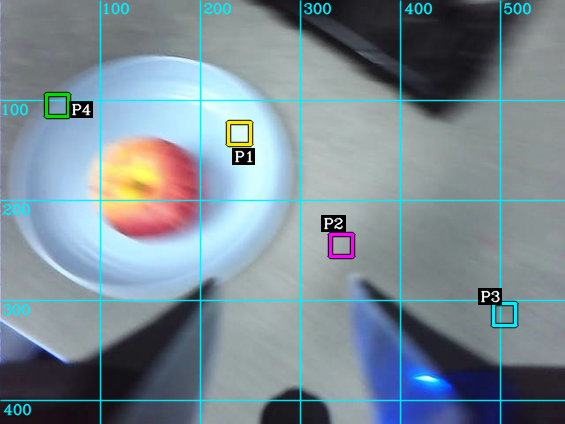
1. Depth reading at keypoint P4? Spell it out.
Three hundred sixteen millimetres.
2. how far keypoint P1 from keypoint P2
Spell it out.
One hundred thirty-one millimetres.
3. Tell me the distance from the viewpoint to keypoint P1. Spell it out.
Three hundred forty-six millimetres.
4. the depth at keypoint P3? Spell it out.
Three hundred thirty-two millimetres.
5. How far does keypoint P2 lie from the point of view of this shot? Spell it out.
Three hundred thirty-three millimetres.
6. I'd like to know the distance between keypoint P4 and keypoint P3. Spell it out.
Three hundred ninety-nine millimetres.
